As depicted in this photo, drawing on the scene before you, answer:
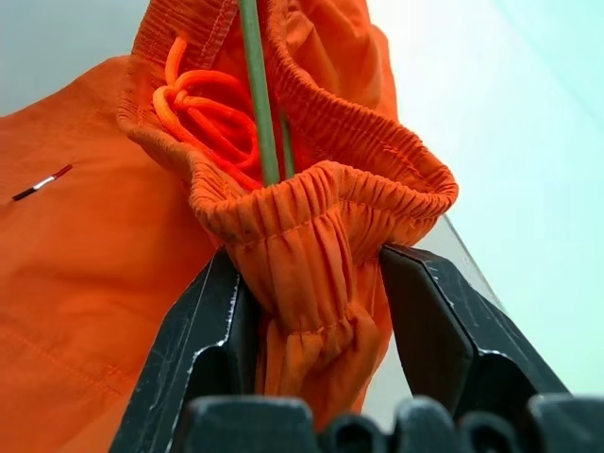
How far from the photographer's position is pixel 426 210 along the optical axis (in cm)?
9.8

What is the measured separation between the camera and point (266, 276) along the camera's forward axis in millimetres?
71

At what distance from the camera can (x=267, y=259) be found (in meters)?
0.069

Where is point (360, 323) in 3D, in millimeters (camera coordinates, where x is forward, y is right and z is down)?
(81, 14, 21)

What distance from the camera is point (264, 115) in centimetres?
9.9

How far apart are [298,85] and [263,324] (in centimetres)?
6.6

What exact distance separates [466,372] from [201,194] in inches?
2.26

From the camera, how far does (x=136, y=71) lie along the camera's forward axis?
114mm

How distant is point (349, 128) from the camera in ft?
0.356

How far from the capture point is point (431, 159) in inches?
4.33

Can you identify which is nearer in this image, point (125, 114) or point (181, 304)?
point (181, 304)

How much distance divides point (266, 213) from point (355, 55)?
0.108 metres

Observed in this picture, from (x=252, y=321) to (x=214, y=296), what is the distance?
0.010m

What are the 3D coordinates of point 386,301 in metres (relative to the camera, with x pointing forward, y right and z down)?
(0.101, 0.024, 0.021)

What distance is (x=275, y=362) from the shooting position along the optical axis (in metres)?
0.078

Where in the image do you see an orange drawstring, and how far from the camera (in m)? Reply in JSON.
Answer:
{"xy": [203, 109], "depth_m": 0.113}

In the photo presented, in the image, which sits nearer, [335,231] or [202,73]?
[335,231]
